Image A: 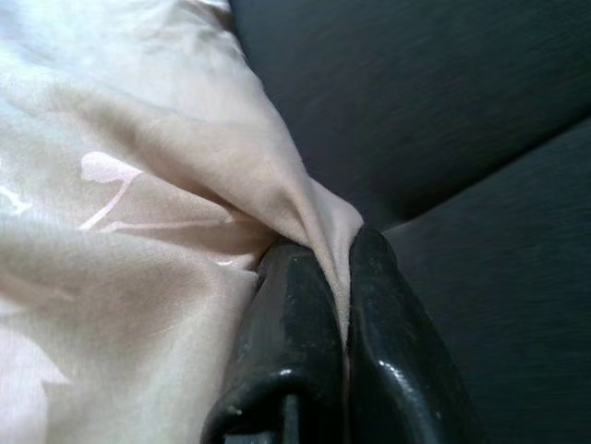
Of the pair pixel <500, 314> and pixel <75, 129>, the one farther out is pixel <500, 314>.
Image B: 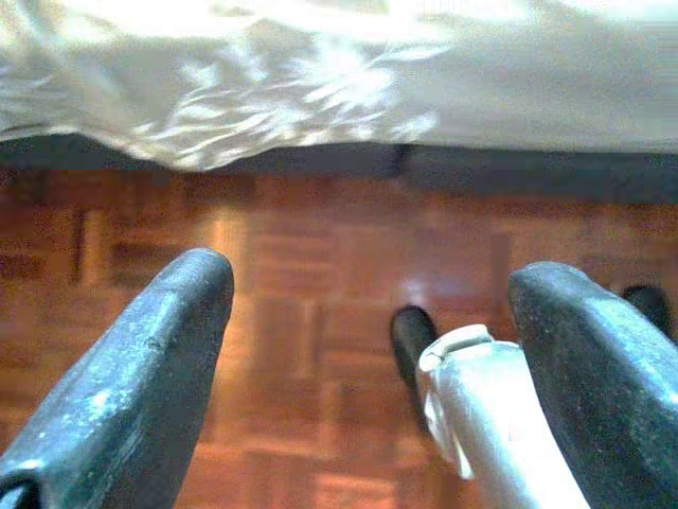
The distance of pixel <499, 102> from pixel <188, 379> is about 30.2 cm.
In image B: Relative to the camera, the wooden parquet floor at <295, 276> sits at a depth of 71.9 cm.
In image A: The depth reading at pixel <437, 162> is 20.2 cm.
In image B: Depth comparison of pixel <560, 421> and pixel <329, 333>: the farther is pixel <329, 333>.
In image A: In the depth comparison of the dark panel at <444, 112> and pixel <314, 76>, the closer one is the dark panel at <444, 112>.
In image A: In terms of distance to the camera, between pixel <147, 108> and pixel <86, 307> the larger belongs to pixel <147, 108>.
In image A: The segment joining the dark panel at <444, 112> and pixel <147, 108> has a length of 15.7 cm.
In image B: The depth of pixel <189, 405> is 7.4 cm.
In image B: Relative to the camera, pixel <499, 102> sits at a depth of 30.4 cm.
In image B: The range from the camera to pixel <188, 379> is 7.3 cm.
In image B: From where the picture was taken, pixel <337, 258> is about 71.0 cm away.
